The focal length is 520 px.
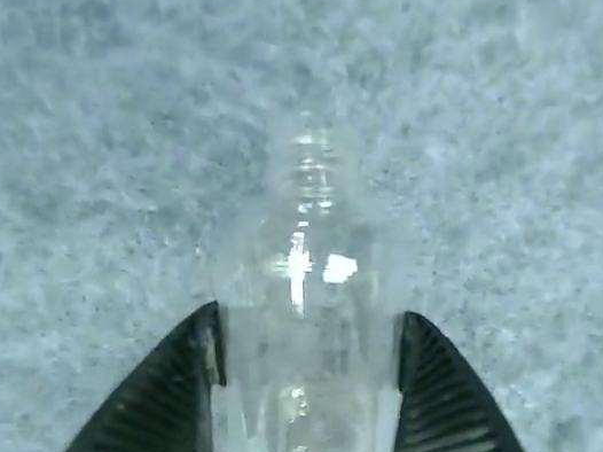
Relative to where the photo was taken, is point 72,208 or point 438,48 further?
point 72,208

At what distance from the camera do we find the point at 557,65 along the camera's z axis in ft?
0.353

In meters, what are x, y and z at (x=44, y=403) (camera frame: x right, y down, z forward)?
(-0.075, 0.052, 0.154)

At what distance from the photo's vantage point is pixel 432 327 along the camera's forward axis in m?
0.114

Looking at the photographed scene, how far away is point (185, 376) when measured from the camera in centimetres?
9.9

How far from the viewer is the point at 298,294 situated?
12.4cm

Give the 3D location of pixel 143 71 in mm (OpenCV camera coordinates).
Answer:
(-34, -34, 115)

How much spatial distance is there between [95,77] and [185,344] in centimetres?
6.1

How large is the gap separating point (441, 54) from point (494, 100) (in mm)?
16

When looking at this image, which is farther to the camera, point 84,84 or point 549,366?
point 549,366

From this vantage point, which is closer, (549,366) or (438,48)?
(438,48)

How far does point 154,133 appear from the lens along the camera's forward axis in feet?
0.393

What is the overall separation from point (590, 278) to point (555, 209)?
22 millimetres

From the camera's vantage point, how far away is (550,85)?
0.358ft

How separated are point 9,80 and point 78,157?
0.021 m

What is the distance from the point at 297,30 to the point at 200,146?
1.33 inches

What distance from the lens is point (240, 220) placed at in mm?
126

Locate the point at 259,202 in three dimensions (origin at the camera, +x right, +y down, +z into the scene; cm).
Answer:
(-1.0, -0.6, 12.3)

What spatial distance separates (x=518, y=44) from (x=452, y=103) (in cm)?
1.7

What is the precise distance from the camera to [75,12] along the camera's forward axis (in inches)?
4.36

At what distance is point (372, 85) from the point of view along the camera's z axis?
112 mm
